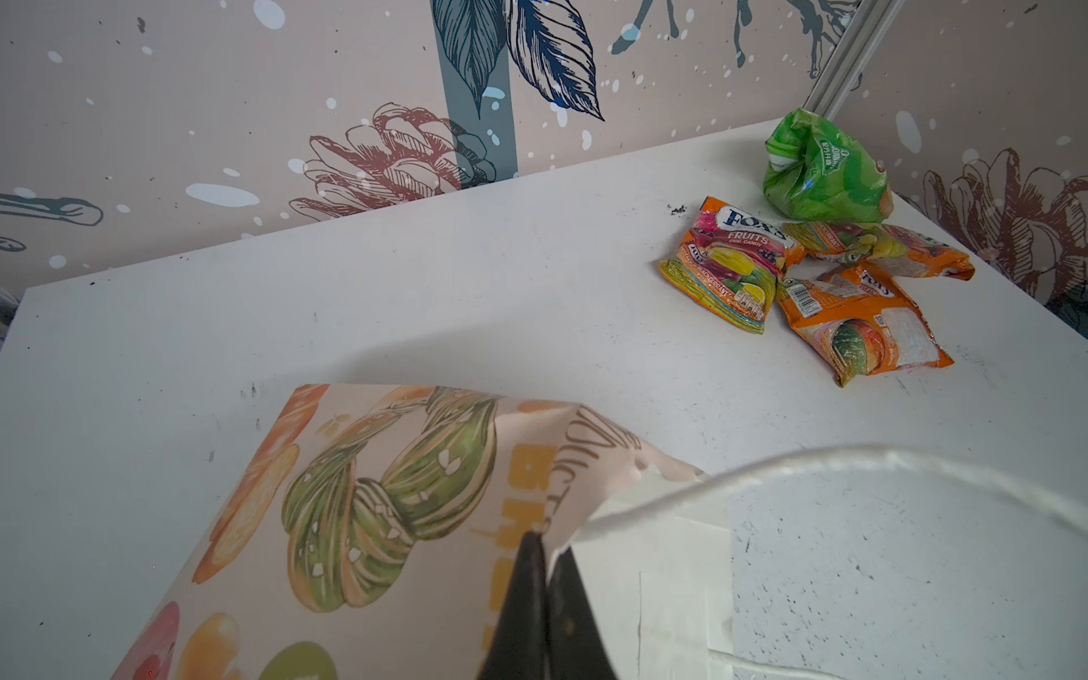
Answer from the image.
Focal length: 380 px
Would nudging the camera rightward bring the large green packet at (825, 180) closer to the middle of the view?
=> yes
If the image centre were the origin and the x-axis pointed left, would the multicoloured packet at (734, 253)'s x value be positive or negative?
=> negative
Would turning the camera left swing it toward or away from the multicoloured packet at (734, 253)?
=> away from
